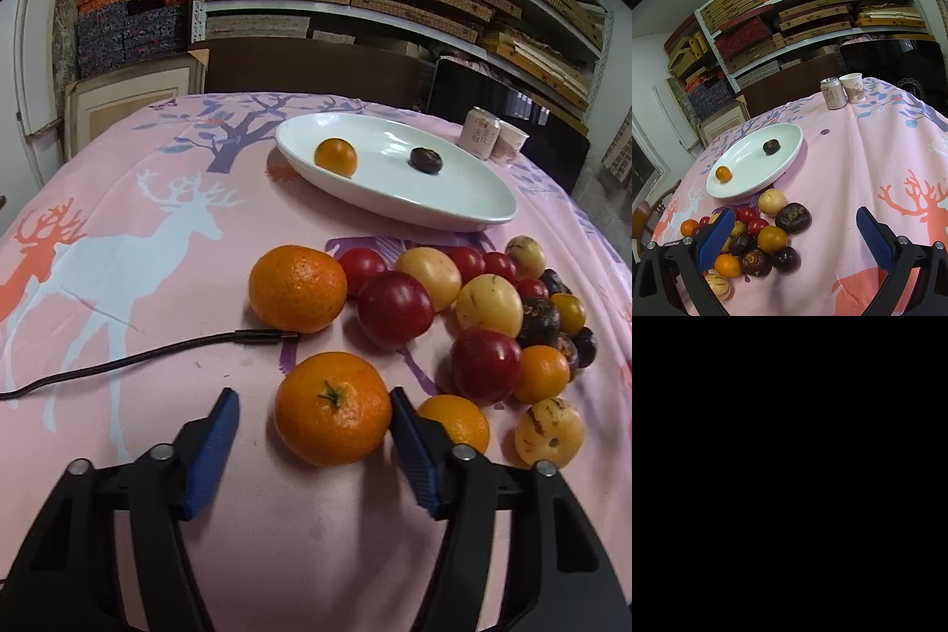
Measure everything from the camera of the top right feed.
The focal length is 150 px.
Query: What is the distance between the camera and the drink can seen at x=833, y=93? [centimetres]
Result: 39 centimetres
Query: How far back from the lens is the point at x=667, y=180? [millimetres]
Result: 1032 millimetres
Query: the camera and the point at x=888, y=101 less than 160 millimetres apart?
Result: no
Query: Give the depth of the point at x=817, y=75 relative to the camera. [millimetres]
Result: 1024 millimetres
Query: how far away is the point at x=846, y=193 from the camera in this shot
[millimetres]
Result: 190 millimetres
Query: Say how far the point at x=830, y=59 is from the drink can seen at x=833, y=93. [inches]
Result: 31 inches
